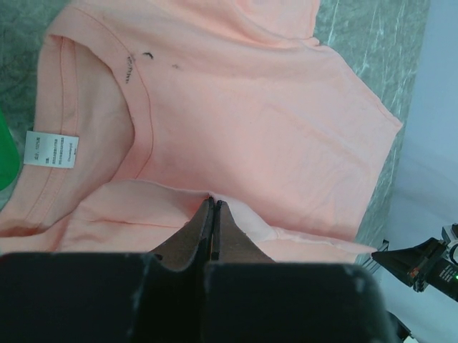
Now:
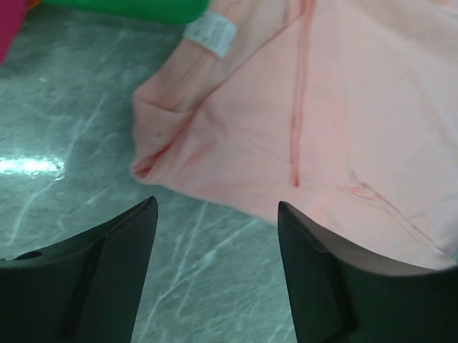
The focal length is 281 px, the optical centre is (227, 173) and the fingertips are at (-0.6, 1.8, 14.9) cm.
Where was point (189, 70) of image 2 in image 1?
[43, 189]
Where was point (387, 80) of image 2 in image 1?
[249, 117]
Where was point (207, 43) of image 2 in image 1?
[50, 162]
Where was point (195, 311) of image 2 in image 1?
out of view
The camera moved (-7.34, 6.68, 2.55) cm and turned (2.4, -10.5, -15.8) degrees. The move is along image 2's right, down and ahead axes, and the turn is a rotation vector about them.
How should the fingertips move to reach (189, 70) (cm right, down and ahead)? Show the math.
Match in image 1: (43, 189)
Lens distortion: small
With the camera's turn undone = (43, 189) rotated by (-2.4, 10.5, 15.8) degrees = (110, 159)
Shift in y = 159 - 70 = 89 px
Pixels from centre = 159 - 173 = -14 px
Depth = (focal length · move down - pixels from centre · move ahead) / shift = (281 · 6.68 - (-14) · 2.55) / 89 = (1877.08 - (-35.7)) / 89 = 1912.78 / 89 = 21.5 cm
Right of the camera = (x - centre x) · depth / focal length = (189 - 227) · 21.5 / 281 = -2.9 cm
Down from the camera = (y - centre y) · depth / focal length = (70 - 173) · 21.5 / 281 = -7.9 cm
From the fingertips = (right, down, depth) - fingertips = (-2.9, -7.9, 21.5) - (-0.6, 1.8, 14.9) = (-2.3, -9.7, 6.6) cm
Between the fingers? no
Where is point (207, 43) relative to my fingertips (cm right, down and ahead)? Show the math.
Match in image 1: (50, 162)
Lens distortion: small
With the camera's turn undone = (50, 162) rotated by (-2.4, 10.5, 15.8) degrees = (122, 137)
Shift in y = 137 - 43 = 94 px
Pixels from centre = 137 - 173 = -36 px
Depth = (focal length · move down - pixels from centre · move ahead) / shift = (281 · 6.68 - (-36) · 2.55) / 94 = (1877.08 - (-91.8)) / 94 = 1968.88 / 94 = 20.9 cm
Right of the camera = (x - centre x) · depth / focal length = (207 - 227) · 20.9 / 281 = -1.5 cm
Down from the camera = (y - centre y) · depth / focal length = (43 - 173) · 20.9 / 281 = -9.7 cm
From the fingertips = (right, down, depth) - fingertips = (-1.5, -9.7, 20.9) - (-0.6, 1.8, 14.9) = (-0.9, -11.5, 6.0) cm
Between the fingers? no
